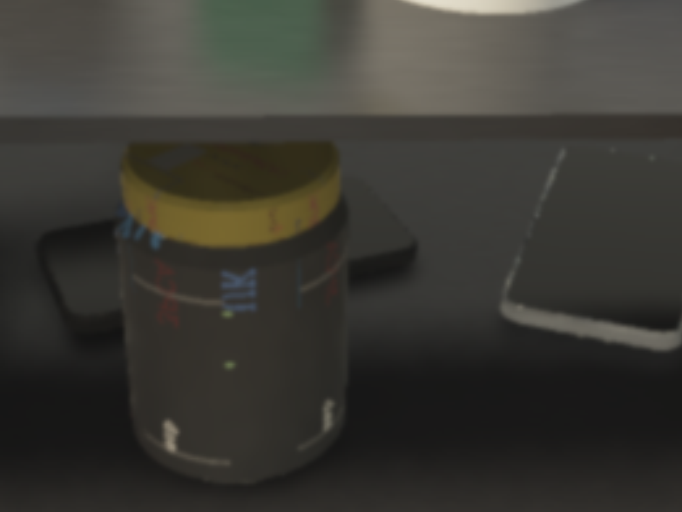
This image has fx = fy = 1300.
The phone at (612,249) appears at a camera distance of 543 mm.
The spot at pixel (192,152) has a depth from the camera of 399 mm.
The camera depth at the spot at pixel (173,118) is 323 mm.
The 3D distance between the spot at pixel (192,152) and the phone at (612,249) comes to 217 mm.
The spot at pixel (678,325) appears at a camera distance of 496 mm.
The difference in camera distance, the spot at pixel (45,246) minus the spot at pixel (212,288), is 156 mm.
In the real scene, the spot at pixel (678,325) and the spot at pixel (212,288) are separated by 203 mm, point to point.
